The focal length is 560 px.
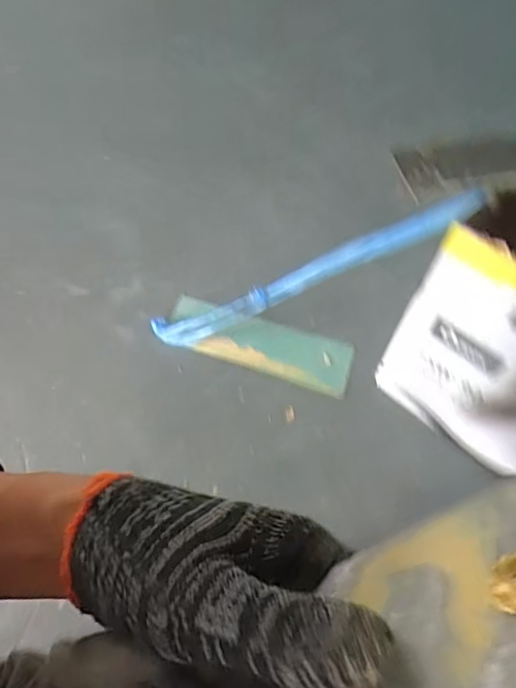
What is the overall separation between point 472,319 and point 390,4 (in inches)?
27.20

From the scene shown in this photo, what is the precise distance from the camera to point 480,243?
0.617m

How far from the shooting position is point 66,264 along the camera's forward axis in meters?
0.993

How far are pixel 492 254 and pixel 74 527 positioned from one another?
21.31 inches

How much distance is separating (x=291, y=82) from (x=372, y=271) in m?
0.478

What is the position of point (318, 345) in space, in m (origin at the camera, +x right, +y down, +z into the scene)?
(0.102, 0.003, 0.949)

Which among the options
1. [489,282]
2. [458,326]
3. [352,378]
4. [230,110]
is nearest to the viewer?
[489,282]

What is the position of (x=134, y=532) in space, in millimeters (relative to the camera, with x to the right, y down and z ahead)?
(-44, 68, 201)

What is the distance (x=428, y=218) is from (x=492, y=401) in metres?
0.263

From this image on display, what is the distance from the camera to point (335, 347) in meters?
0.949

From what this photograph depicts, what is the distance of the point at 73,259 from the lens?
992 millimetres

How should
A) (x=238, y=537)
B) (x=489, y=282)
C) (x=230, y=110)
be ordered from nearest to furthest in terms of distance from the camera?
(x=238, y=537) < (x=489, y=282) < (x=230, y=110)

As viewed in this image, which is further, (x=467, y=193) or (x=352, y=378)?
(x=352, y=378)

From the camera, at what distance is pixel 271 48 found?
1079mm

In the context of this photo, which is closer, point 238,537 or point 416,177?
point 238,537

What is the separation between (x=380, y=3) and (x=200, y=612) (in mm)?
1106

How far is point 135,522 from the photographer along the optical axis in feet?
0.669

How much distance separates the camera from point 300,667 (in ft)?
0.502

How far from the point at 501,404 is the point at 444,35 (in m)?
0.786

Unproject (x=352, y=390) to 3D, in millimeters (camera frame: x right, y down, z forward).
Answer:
(153, 75, 910)

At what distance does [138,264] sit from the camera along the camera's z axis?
38.85 inches

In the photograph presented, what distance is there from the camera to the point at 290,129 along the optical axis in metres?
1.234

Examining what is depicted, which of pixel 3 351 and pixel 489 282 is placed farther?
pixel 3 351
